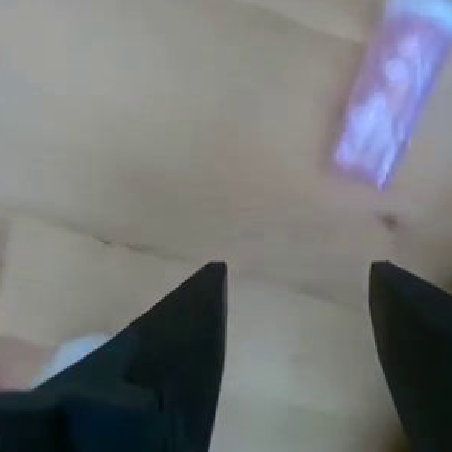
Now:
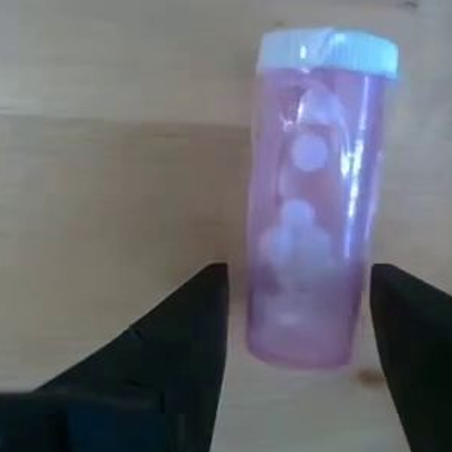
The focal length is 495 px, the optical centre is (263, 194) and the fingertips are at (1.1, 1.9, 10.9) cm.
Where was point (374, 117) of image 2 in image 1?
[441, 57]
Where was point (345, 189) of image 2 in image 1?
[410, 95]
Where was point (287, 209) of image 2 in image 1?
[374, 98]
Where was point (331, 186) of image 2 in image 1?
[402, 91]
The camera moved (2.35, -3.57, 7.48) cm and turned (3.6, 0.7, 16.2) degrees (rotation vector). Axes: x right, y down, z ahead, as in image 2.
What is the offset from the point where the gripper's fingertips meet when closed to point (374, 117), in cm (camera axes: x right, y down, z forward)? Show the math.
Match in image 1: (441, 57)
Lens distortion: small
With the camera's turn undone = (441, 57) rotated by (-3.6, -0.7, -16.2) degrees = (391, 48)
Disparity in y = 48 − 117 = -69 px
Pixels from centre = 48 − 194 = -146 px
Depth = (focal length × move down − pixels from centre × move ahead) ÷ disparity = (495 × (-3.57) − (-146) × 7.48) ÷ (-69) = (-1767.15 − (-1092.08)) ÷ (-69) = -675.07 ÷ (-69) = 9.8 cm
Right of the camera = (x − centre x) × depth ÷ focal length = (374 − 263) × 9.8 ÷ 495 = 2.2 cm
Down from the camera = (y − centre y) × depth ÷ focal length = (117 − 194) × 9.8 ÷ 495 = -1.5 cm
Offset = (right, down, depth) − fingertips = (2.2, -1.5, 9.8) − (1.1, 1.9, 10.9) = (1.1, -3.4, -1.1) cm
Would the fingertips close on that exact spot? no
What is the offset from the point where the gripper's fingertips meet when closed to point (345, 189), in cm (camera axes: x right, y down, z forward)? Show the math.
Match in image 1: (410, 95)
Lens distortion: small
With the camera's turn undone = (410, 95) rotated by (-3.6, -0.7, -16.2) degrees = (373, 91)
Disparity in y = 91 − 189 = -98 px
Pixels from centre = 91 − 194 = -103 px
Depth = (focal length × move down − pixels from centre × move ahead) ÷ disparity = (495 × (-3.57) − (-103) × 7.48) ÷ (-98) = (-1767.15 − (-770.44)) ÷ (-98) = -996.71 ÷ (-98) = 10.2 cm
Right of the camera = (x − centre x) × depth ÷ focal length = (345 − 263) × 10.2 ÷ 495 = 1.7 cm
Down from the camera = (y − centre y) × depth ÷ focal length = (189 − 194) × 10.2 ÷ 495 = -0.1 cm
Offset = (right, down, depth) − fingertips = (1.7, -0.1, 10.2) − (1.1, 1.9, 10.9) = (0.6, -2.0, -0.7) cm
Would the fingertips close on that exact spot? no
